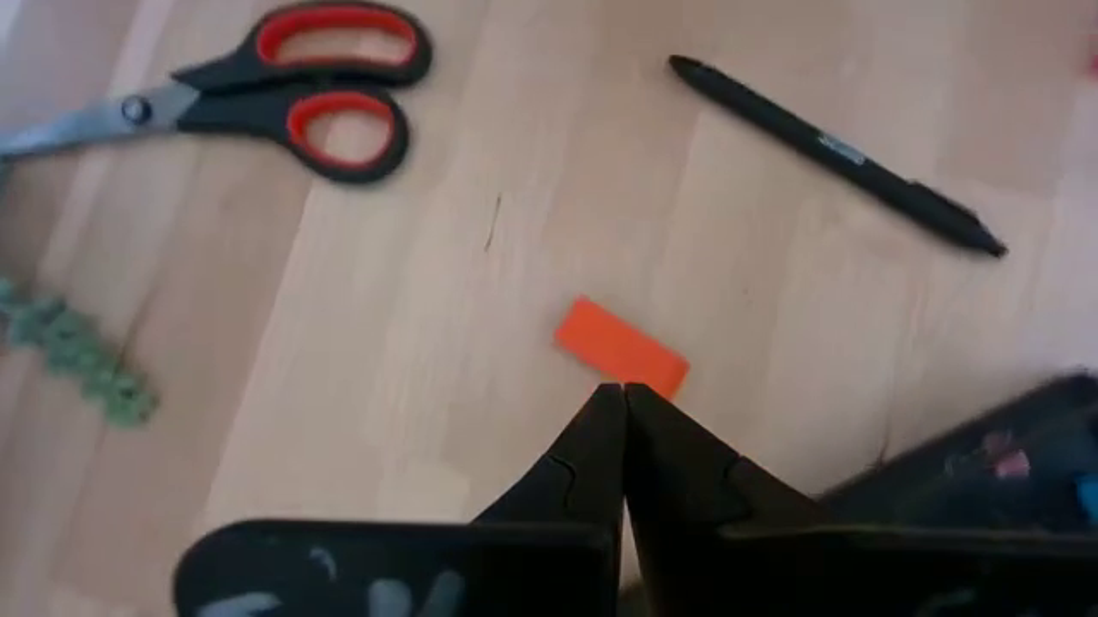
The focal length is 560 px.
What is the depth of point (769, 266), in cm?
21.4
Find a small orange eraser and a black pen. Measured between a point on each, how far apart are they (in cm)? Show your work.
Small orange eraser: at (621, 348), depth ≈ 20.4 cm
Black pen: at (843, 155), depth ≈ 20.9 cm
Offset across the image ≈ 11.2 cm
Depth offset = 20.9 − 20.4 = 0.5 cm
Total distance = √(offset across the image² + depth offset²) = √(11.2² + 0.5²) = 11.2 cm
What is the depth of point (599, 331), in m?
0.20
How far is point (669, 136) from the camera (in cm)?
22.0
